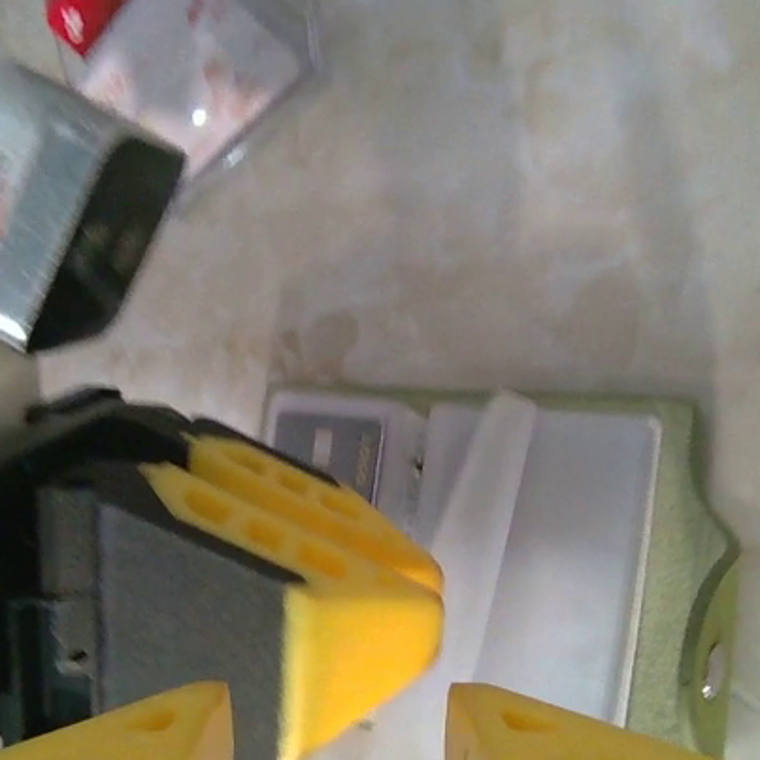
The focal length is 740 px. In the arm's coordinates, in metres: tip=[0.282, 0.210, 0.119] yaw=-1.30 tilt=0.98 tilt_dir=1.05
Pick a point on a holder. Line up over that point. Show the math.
Holder: at (676, 602)
Going straight down, the gripper lands at: (671, 656)
Offset right in the picture ~ 0.000 m
Offset up in the picture ~ 0.011 m
Picture right, in the arm's axes = (cos(yaw), sin(yaw)) = (cos(-1.30), sin(-1.30)) = (0.267, -0.964)
Picture up, in the arm's axes = (-sin(yaw), cos(yaw)) = (0.964, 0.267)
Move = offset right * picture right + offset up * picture up = 0.000 * (0.267, -0.964) + 0.011 * (0.964, 0.267) = (0.011, 0.003) m
Target = tip + move = (0.282, 0.210) + (0.011, 0.003) = (0.293, 0.213) m
Length of the move = sqrt(0.011**2 + 0.003**2) = 0.011 m
Lined up before moving (within 0.02 m)? 0.011 < 0.02, so yes
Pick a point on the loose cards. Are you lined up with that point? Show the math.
Loose cards: at (176, 55)
Going straight down, the gripper lands at: (671, 656)
Offset right in the picture ~ -0.152 m
Offset up in the picture ~ 0.212 m
Picture right, in the arm's axes = (cos(yaw), sin(yaw)) = (cos(-1.30), sin(-1.30)) = (0.267, -0.964)
Picture up, in the arm's axes = (-sin(yaw), cos(yaw)) = (0.964, 0.267)
Move = offset right * picture right + offset up * picture up = -0.152 * (0.267, -0.964) + 0.212 * (0.964, 0.267) = (0.164, 0.203) m
Target = tip + move = (0.282, 0.210) + (0.164, 0.203) = (0.446, 0.413) m
Length of the move = sqrt(0.164**2 + 0.203**2) = 0.261 m
Lined up (within 0.02 m)? 0.261 >= 0.02, so no
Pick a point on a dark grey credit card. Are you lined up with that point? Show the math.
Dark grey credit card: at (332, 447)
Going straight down, the gripper lands at: (671, 656)
Offset right in the picture ~ -0.098 m
Offset up in the picture ~ 0.057 m
Picture right, in the arm's axes = (cos(yaw), sin(yaw)) = (cos(-1.30), sin(-1.30)) = (0.267, -0.964)
Picture up, in the arm's axes = (-sin(yaw), cos(yaw)) = (0.964, 0.267)
Move = offset right * picture right + offset up * picture up = -0.098 * (0.267, -0.964) + 0.057 * (0.964, 0.267) = (0.029, 0.110) m
Target = tip + move = (0.282, 0.210) + (0.029, 0.110) = (0.311, 0.320) m
Length of the move = sqrt(0.029**2 + 0.110**2) = 0.114 m
Lined up (within 0.02 m)? 0.114 >= 0.02, so no
